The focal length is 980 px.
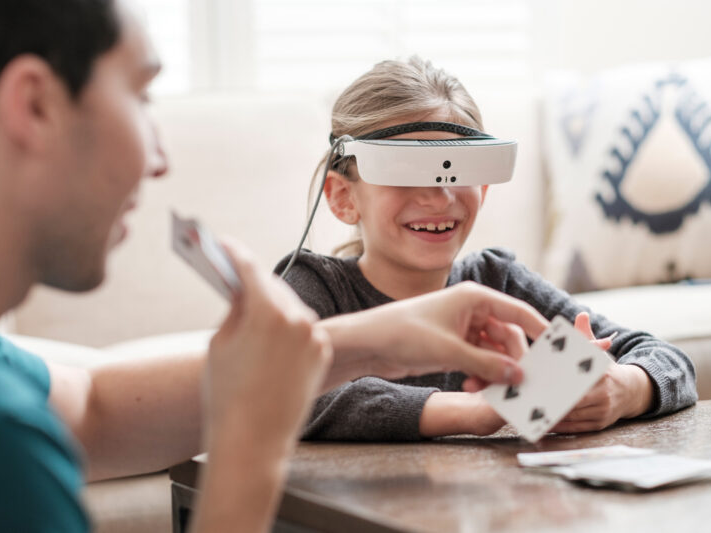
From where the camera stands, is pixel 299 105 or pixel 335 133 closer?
pixel 335 133

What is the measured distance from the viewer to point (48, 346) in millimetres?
2042

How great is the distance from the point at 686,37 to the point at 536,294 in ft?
8.34

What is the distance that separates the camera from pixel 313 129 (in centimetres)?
298

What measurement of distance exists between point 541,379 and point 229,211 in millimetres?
1813

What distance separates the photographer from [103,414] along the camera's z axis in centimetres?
130

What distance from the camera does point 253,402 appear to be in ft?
2.90

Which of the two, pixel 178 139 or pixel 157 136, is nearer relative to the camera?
pixel 157 136

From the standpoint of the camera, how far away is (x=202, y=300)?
109 inches

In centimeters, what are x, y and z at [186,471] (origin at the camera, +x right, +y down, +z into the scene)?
(-21, 25, 121)

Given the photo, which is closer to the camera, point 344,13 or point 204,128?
point 204,128

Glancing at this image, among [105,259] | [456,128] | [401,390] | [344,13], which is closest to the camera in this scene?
[105,259]

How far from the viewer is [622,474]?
1.03 metres

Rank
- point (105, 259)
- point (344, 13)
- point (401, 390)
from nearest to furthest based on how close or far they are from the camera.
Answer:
point (105, 259) → point (401, 390) → point (344, 13)

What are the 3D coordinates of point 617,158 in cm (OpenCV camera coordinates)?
(80, -33, 303)

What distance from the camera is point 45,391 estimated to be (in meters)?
1.20

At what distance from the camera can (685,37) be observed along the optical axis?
395 centimetres

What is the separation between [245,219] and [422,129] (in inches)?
49.2

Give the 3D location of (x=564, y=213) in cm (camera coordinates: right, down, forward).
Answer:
(65, -16, 305)

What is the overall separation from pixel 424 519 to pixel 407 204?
0.87 metres

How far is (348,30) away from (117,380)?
266cm

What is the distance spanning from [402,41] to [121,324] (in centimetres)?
170

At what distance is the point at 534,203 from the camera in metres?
3.12
